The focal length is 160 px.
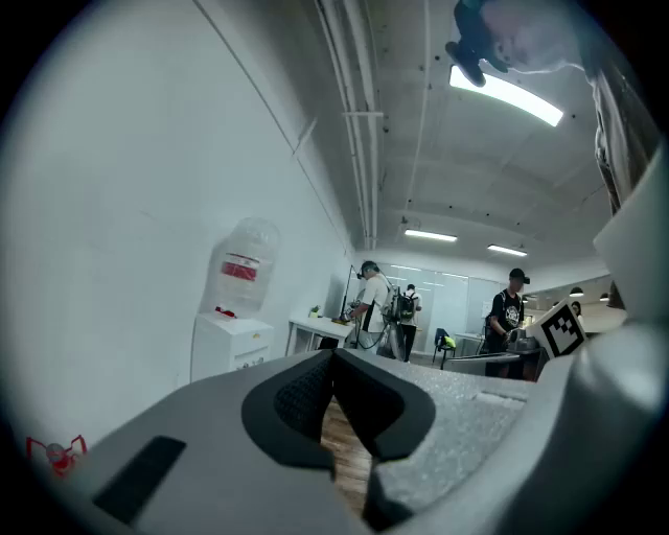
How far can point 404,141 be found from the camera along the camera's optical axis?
2.21 metres

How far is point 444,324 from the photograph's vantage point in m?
3.82

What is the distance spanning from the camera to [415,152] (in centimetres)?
233.1

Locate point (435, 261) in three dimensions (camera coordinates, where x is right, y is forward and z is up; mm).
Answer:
(3153, 4379, 189)

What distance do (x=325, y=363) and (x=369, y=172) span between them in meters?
2.61

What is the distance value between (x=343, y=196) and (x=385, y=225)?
2.16 meters

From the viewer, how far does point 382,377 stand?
65 millimetres

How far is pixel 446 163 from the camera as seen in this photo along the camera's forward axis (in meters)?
2.32

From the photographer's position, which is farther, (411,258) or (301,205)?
(411,258)

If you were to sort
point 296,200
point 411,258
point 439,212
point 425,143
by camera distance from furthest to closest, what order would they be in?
point 411,258
point 439,212
point 425,143
point 296,200

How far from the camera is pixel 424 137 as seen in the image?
2003 millimetres

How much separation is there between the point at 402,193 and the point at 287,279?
3.45m

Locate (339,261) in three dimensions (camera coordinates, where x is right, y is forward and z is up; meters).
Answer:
(0.118, 3.189, 0.124)

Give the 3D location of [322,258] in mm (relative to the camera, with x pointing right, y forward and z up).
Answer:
(-159, 2285, 135)

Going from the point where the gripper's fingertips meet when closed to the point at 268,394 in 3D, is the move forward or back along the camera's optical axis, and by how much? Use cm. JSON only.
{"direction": "back", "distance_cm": 5.9}

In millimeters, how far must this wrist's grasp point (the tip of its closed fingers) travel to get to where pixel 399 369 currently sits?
46

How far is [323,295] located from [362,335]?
0.97m

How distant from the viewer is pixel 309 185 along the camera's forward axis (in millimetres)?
1585

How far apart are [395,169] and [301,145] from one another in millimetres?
2447

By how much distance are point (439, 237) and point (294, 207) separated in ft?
11.28

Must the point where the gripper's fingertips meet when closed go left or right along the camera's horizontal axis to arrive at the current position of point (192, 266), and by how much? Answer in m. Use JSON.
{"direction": "left", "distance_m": 0.662}

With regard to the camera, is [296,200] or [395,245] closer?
[296,200]

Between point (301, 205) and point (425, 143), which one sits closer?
point (301, 205)

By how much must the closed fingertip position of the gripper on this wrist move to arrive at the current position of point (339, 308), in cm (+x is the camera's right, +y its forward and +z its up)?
(13.5, 366.7, -95.1)

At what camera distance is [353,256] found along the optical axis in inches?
191.50

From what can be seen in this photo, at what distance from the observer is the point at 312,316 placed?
6.700ft

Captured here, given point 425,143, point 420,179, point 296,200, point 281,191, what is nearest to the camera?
point 281,191
